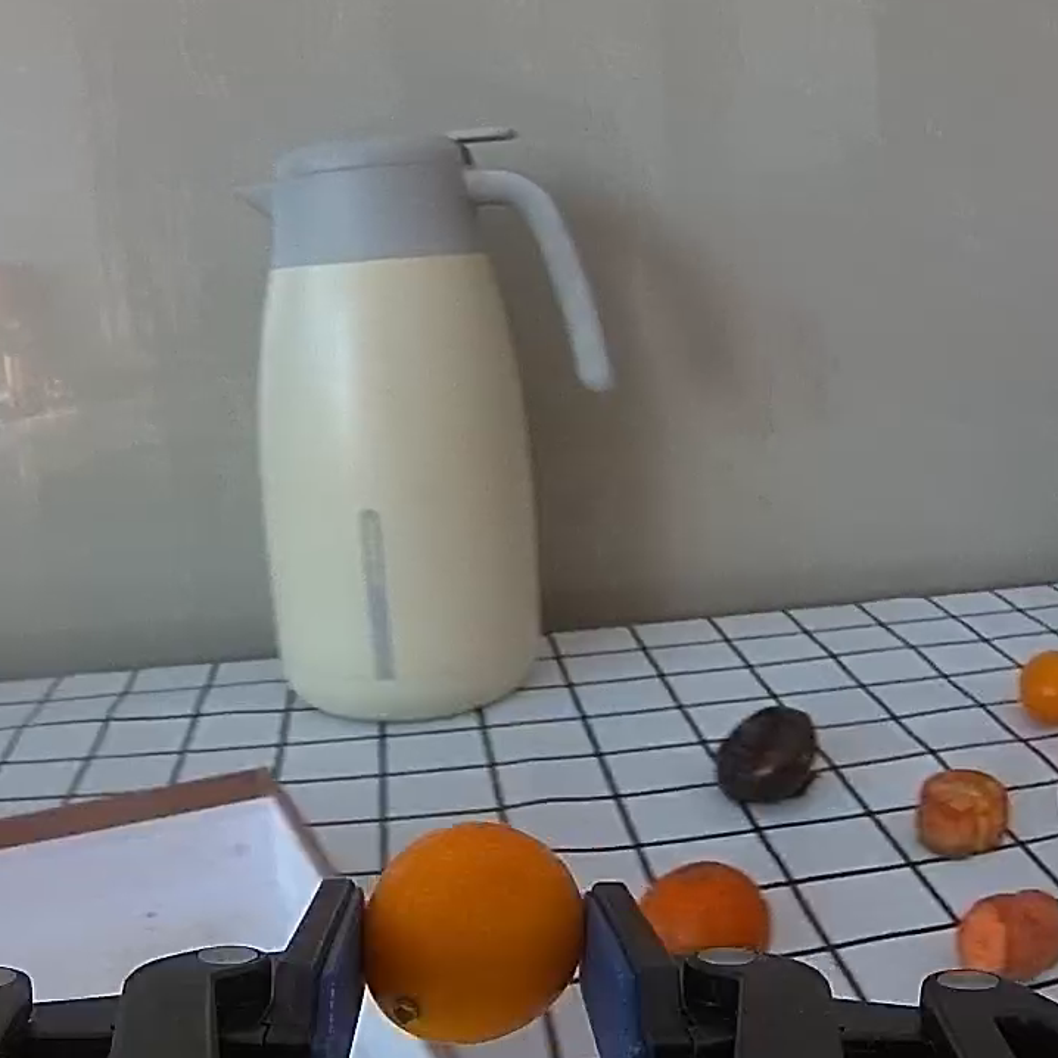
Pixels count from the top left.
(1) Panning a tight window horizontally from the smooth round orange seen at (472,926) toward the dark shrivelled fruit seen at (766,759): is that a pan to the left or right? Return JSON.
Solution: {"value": "right"}
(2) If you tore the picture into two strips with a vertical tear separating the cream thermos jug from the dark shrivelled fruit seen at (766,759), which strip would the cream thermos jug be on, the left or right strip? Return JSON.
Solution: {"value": "left"}
